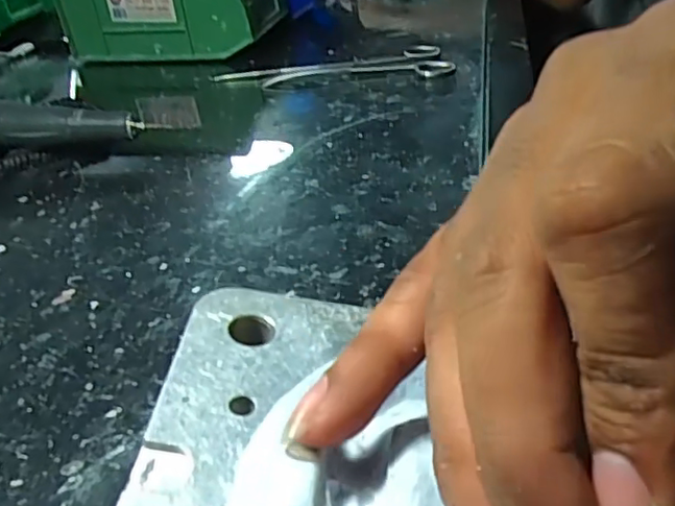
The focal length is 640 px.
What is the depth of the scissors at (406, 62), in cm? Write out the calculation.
Edges: (211, 78), (454, 64)
Real size parallel to the image plane ≈ 18.1 cm
Size in pixels = √((454 − 211)² + (78 − 64)²) = 243 px
Distance from the camera = focal length × real size ÷ size in pixels = 640 × 18.1 ÷ 243 = 47.7 cm
